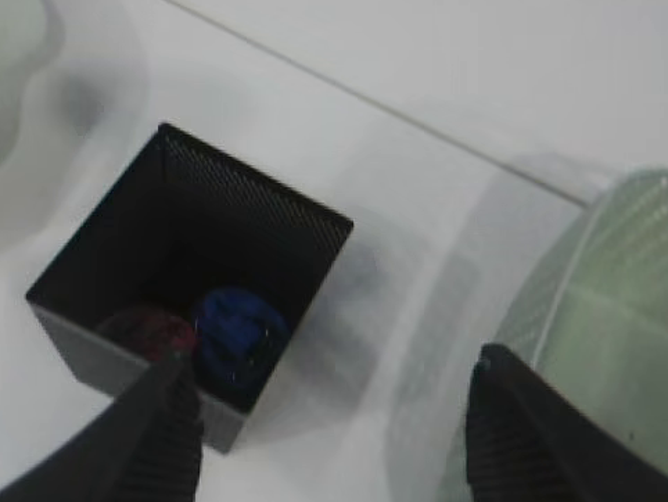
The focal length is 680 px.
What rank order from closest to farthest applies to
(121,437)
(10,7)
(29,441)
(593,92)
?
(121,437) → (29,441) → (10,7) → (593,92)

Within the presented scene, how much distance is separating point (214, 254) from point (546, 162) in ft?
0.649

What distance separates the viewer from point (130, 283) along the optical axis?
274 mm

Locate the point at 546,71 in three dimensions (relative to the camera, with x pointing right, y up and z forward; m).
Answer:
(0.128, 0.108, 0.405)

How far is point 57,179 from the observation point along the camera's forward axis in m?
0.318

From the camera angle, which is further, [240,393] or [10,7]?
[10,7]

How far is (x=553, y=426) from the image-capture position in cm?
9.0

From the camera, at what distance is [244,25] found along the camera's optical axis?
377mm

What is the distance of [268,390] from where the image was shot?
0.983 feet

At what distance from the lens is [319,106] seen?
1.195 feet

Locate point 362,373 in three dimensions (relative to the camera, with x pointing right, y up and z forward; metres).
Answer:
(0.013, -0.055, 0.311)

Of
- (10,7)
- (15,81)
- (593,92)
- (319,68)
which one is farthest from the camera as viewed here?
(593,92)

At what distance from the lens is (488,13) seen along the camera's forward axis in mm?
415

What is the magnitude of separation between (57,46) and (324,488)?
0.253m

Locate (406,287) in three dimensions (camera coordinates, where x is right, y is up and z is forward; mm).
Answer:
(36, -18, 332)

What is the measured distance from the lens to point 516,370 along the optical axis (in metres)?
0.107

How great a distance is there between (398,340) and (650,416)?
12.4cm

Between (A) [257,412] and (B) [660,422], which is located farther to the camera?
(B) [660,422]

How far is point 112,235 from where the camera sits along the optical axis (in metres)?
0.224

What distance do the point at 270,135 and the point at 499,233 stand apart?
13.0cm

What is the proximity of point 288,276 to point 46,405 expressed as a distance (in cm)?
11.1

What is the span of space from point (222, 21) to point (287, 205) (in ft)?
0.628

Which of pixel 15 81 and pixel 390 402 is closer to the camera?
pixel 390 402
